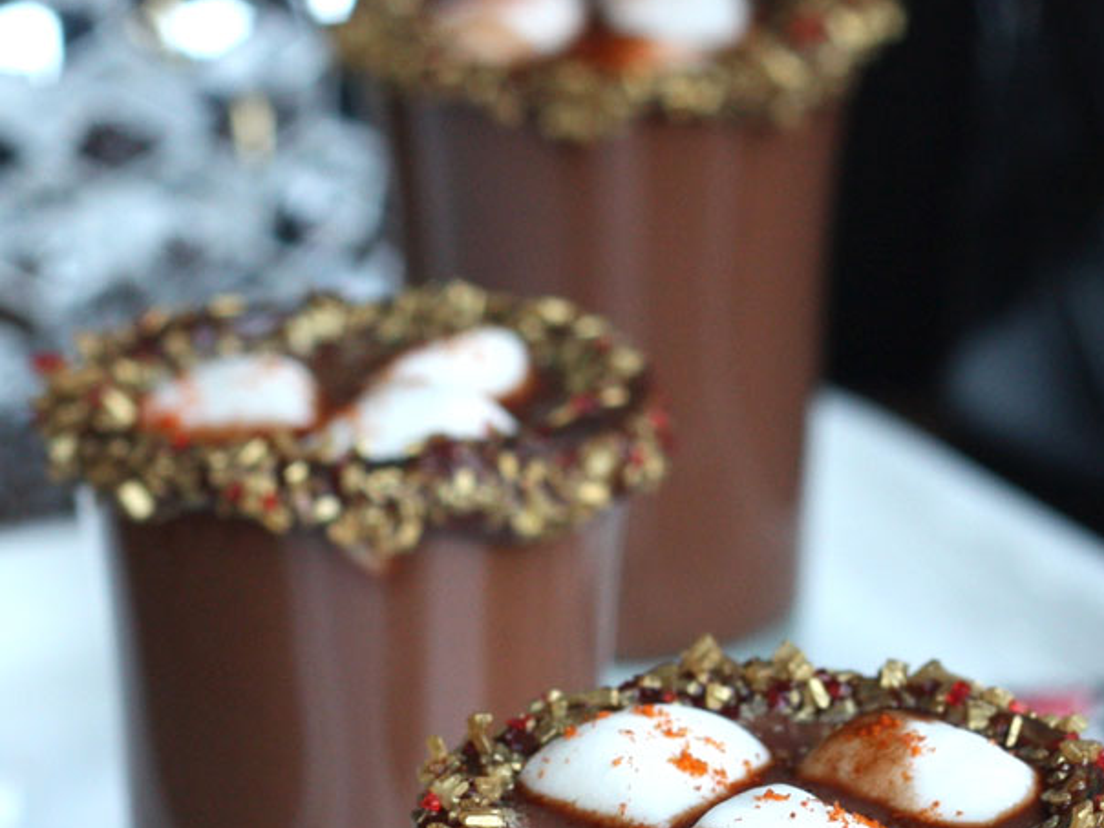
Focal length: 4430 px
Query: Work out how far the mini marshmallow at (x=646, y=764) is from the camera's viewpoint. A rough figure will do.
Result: 294 mm
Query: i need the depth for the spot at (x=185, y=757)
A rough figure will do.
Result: 360 mm
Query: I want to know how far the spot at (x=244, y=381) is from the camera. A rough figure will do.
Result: 355 mm
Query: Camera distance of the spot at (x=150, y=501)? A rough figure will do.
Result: 344 mm
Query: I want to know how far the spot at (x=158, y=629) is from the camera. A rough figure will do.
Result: 355 mm
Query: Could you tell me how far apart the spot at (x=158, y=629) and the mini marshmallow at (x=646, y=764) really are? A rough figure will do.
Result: 73 mm
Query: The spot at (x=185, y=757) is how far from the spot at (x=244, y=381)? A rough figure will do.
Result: 31 mm
